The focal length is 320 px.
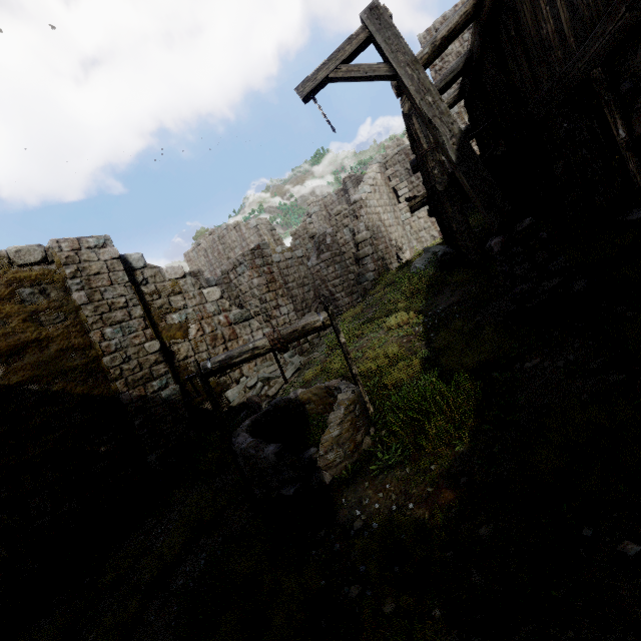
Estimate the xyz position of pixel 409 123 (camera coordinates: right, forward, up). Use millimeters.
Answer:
(2262, 8180, 5023)

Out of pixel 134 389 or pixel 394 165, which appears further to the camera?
pixel 394 165

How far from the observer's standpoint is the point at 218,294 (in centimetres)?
1078

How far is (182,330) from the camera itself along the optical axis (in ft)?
31.3

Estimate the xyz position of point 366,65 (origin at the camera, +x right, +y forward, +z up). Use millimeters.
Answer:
(642, 4512, 3588)

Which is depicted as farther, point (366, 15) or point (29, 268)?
point (29, 268)

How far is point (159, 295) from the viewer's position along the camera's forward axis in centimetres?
932

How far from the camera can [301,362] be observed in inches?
413

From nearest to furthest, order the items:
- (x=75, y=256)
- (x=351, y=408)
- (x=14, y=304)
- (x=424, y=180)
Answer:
(x=351, y=408) → (x=14, y=304) → (x=75, y=256) → (x=424, y=180)

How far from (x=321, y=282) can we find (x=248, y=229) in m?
13.1

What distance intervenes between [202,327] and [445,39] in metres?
9.75

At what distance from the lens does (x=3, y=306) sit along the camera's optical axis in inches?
272

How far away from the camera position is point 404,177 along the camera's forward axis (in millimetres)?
22500

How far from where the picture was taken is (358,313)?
42.3ft

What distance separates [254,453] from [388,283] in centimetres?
1228

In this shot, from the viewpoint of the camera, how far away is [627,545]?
1710 millimetres

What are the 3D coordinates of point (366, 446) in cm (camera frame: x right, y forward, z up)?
(60, 420, -165)

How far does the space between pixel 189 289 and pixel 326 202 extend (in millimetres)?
24730

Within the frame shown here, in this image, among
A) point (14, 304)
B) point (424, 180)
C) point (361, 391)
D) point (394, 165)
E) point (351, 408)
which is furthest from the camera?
point (394, 165)

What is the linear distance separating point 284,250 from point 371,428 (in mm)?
21192

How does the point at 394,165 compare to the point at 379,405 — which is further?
the point at 394,165

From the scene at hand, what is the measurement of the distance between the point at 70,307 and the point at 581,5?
10.9 metres

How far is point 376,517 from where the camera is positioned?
9.57ft
